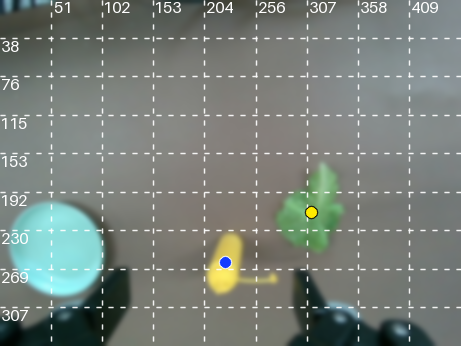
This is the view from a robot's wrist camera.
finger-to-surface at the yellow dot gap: 0.39 meters.
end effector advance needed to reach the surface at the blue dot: 0.25 meters.
